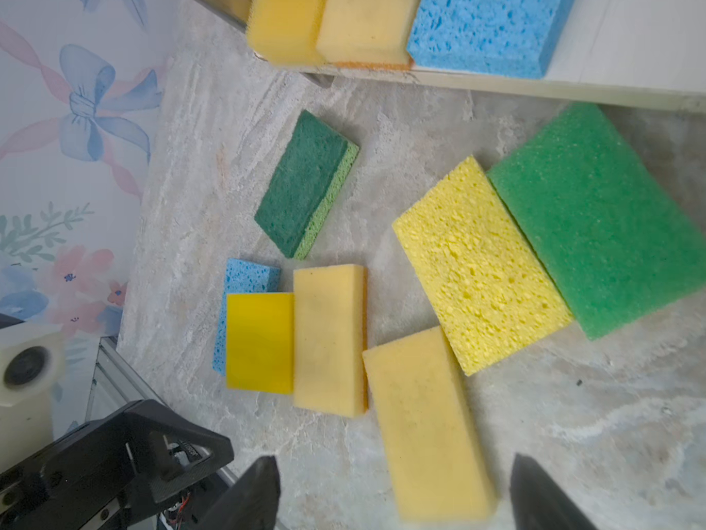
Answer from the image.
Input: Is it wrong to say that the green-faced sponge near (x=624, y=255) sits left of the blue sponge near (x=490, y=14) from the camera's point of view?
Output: yes
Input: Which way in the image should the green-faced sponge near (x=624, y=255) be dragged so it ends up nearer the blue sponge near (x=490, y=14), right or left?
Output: left
